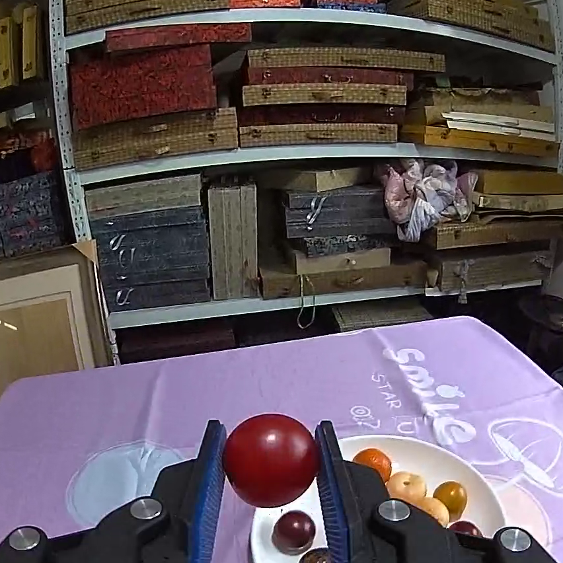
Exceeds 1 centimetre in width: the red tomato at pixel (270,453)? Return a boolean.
True
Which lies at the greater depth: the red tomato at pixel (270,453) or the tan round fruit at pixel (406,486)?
The tan round fruit
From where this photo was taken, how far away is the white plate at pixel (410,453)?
About 44.6 centimetres
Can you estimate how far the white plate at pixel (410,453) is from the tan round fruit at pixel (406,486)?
About 6.3 centimetres
